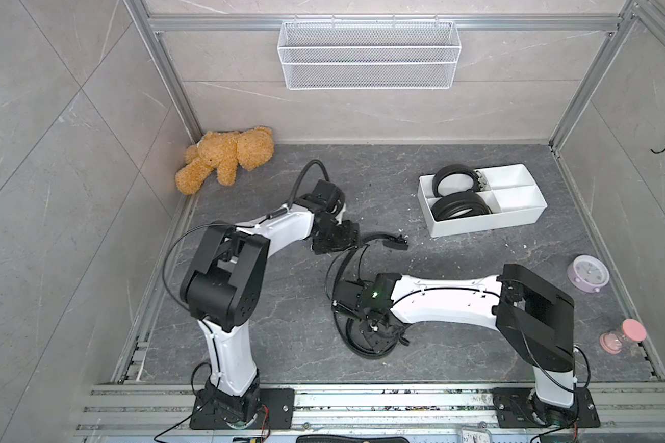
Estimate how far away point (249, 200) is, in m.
1.095
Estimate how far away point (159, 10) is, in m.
0.926
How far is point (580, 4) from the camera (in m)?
0.921
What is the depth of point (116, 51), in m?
0.842
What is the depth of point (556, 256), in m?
0.980
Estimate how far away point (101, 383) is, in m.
0.805
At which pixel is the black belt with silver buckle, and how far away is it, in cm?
(450, 170), 103.0 cm
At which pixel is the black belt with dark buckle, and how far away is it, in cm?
(452, 205), 93.9 cm
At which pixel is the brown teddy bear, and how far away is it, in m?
(222, 151), 1.078 m
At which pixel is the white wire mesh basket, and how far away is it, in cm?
(309, 60), 95.6 cm
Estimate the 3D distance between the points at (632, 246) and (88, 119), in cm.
129.8
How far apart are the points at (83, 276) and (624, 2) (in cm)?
137.8
